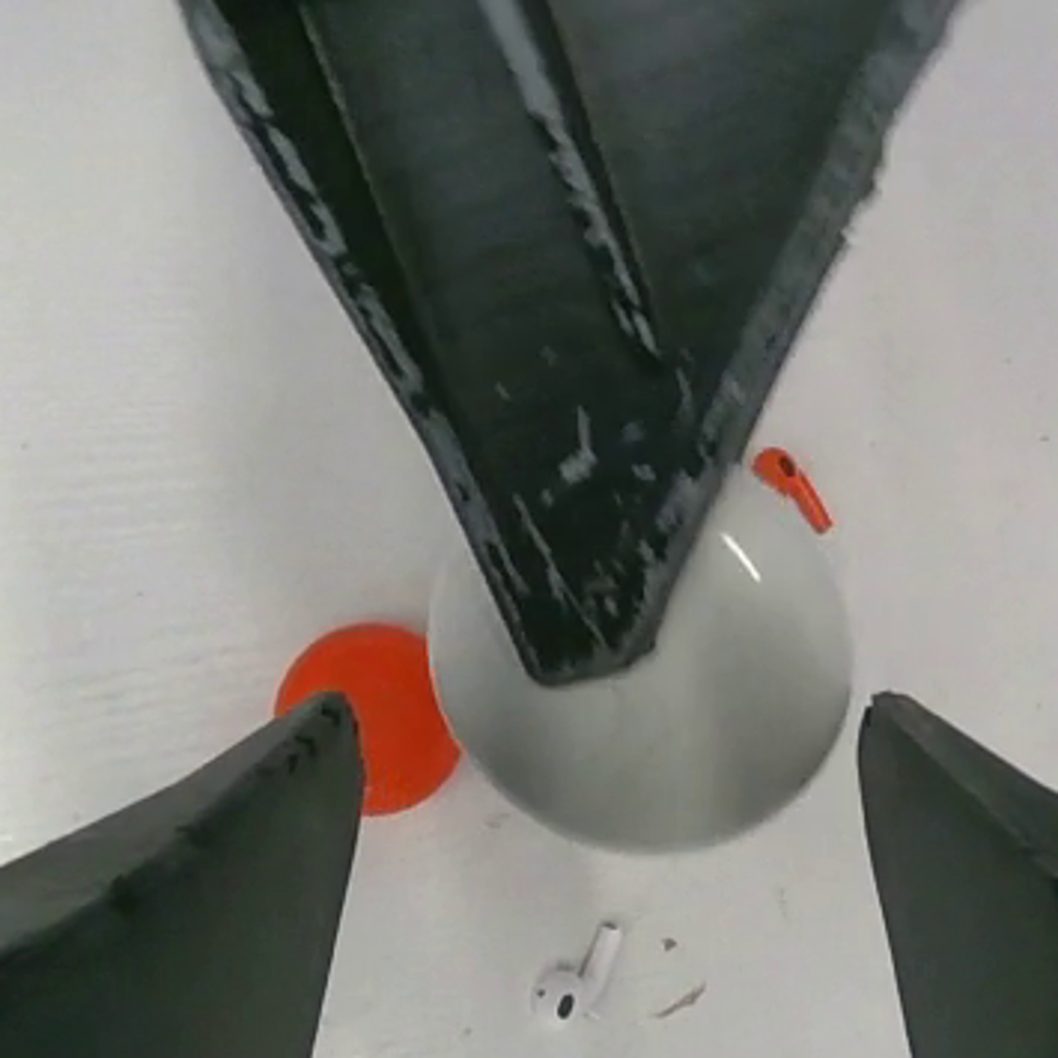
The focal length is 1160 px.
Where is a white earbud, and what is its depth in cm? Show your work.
Position in the image: (570, 990)
Endpoints: (541, 1018), (621, 938)
Apparent size = √((621 − 541)² + (1018 − 938)²) = 113 px
Real size ≈ 3.0 cm
Distance = focal length × real size / apparent size = 1160 × 3.0 / 113 = 30.8 cm
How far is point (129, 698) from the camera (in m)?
0.292
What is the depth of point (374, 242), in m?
0.103
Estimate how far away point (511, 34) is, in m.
0.095
